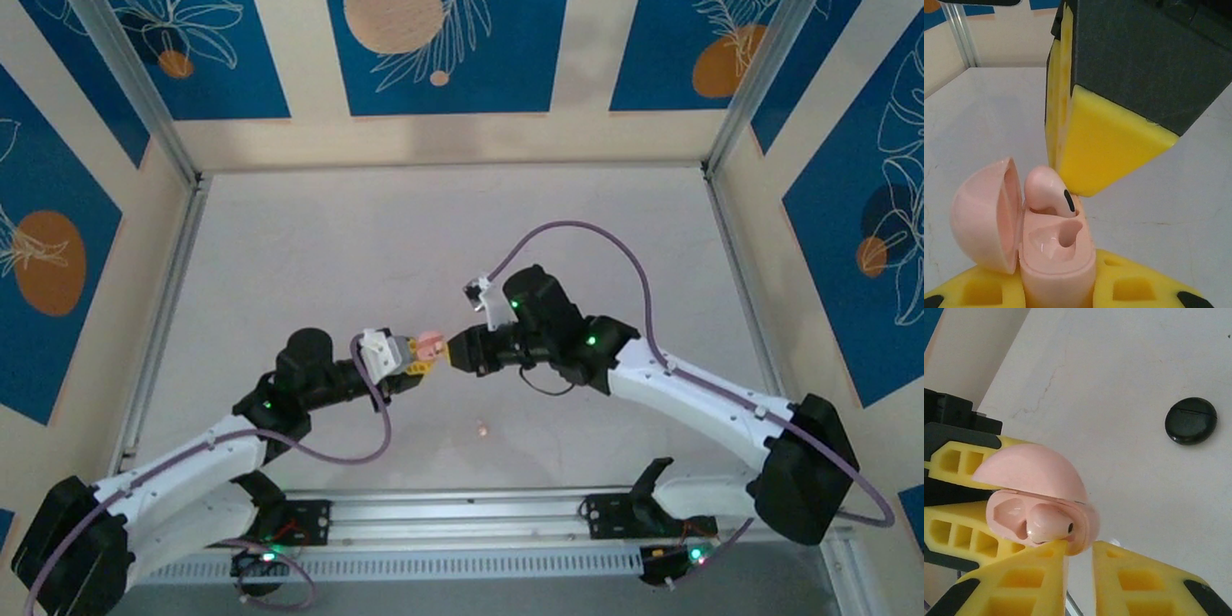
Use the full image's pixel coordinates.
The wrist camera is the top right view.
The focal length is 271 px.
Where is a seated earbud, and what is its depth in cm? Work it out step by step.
Location: (1046, 192)
Edge pixels: (1050, 168), (1050, 213)
Span in pixels = 213 − 168 = 45 px
Actual span ≈ 1.5 cm
Depth = focal length × actual span / span in pixels = 271 × 1.5 / 45 = 9.0 cm
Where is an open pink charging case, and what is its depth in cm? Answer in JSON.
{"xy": [1054, 268], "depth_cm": 6.6}
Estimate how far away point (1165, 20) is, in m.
0.077
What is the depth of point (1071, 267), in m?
0.066
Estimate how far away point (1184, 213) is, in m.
0.306
